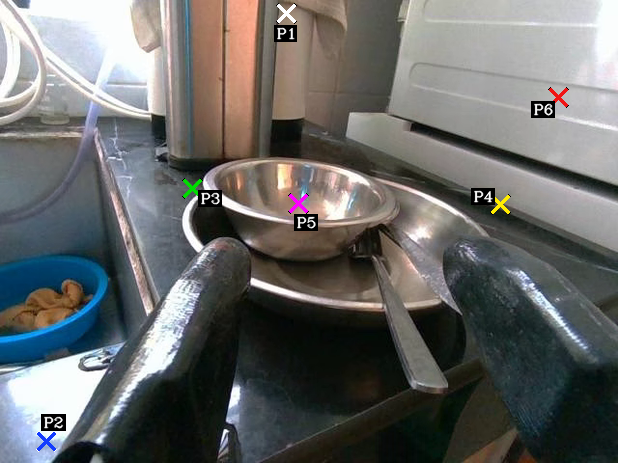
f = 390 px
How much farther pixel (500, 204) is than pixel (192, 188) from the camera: 0.054 m.
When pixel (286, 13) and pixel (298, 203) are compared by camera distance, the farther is pixel (286, 13).
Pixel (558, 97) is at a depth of 0.369 m.
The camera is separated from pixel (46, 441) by 0.120 m.
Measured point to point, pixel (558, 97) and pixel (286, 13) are 0.302 m apart.
